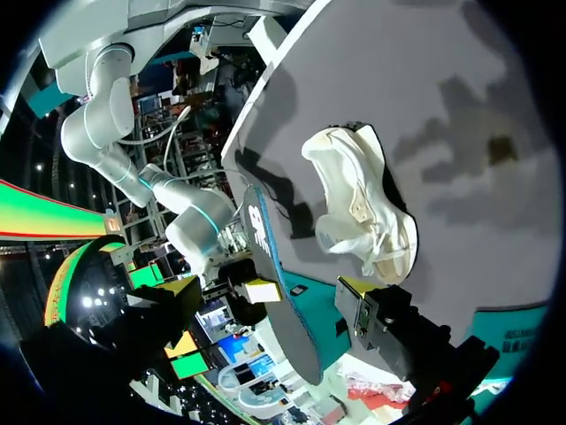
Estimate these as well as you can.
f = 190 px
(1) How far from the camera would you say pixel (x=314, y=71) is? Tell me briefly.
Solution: Roughly 302 mm from the viewpoint.
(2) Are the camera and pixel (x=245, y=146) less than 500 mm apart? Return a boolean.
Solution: false
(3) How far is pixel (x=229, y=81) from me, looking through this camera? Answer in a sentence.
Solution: The depth is 2073 mm.
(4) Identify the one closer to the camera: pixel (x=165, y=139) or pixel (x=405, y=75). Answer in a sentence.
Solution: Pretty sure it's pixel (x=405, y=75).
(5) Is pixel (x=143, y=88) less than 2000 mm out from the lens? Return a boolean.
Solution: false
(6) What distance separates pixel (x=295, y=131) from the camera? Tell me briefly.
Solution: About 427 mm from the camera.
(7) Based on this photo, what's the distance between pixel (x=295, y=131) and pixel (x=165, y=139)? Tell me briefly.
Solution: Close to 2379 mm.
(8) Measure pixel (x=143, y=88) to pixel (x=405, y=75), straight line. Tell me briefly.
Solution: About 5587 mm.
